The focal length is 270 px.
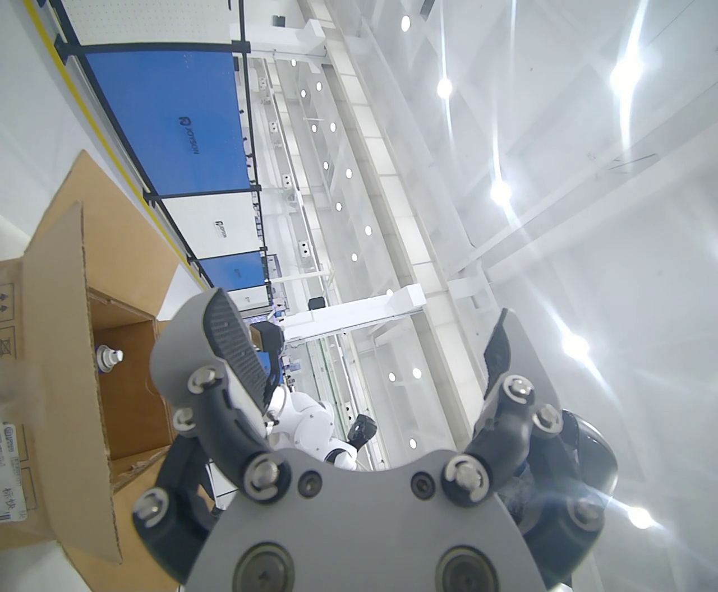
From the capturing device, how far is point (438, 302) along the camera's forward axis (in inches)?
200.10

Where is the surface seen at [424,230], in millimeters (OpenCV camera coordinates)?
(1135, -1293, 5309)

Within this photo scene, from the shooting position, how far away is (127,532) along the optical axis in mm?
241

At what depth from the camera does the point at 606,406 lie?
3292 millimetres

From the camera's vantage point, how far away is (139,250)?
375 millimetres

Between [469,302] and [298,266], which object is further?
[298,266]

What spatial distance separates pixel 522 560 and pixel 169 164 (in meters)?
3.21

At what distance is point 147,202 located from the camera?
264.7 cm

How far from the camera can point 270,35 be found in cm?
562.5

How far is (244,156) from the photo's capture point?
248.0cm

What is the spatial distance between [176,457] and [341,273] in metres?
6.97

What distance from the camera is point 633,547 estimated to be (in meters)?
2.94

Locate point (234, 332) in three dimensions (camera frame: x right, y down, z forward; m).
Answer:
(-0.050, 0.014, 0.100)

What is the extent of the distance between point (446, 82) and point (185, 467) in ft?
18.49

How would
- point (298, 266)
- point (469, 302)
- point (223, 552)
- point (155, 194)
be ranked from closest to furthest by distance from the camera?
point (223, 552), point (155, 194), point (469, 302), point (298, 266)

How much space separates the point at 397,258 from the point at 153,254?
542.1cm

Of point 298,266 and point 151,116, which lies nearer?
point 151,116

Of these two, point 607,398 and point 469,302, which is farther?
point 469,302

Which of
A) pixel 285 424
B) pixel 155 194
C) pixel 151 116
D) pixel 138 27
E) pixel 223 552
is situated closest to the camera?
pixel 223 552

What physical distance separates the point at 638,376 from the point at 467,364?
7.802 ft

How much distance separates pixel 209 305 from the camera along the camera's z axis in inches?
3.66

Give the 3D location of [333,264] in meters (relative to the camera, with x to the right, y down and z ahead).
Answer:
(-0.873, -0.831, 7.038)

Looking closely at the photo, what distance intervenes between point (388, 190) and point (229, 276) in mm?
3436
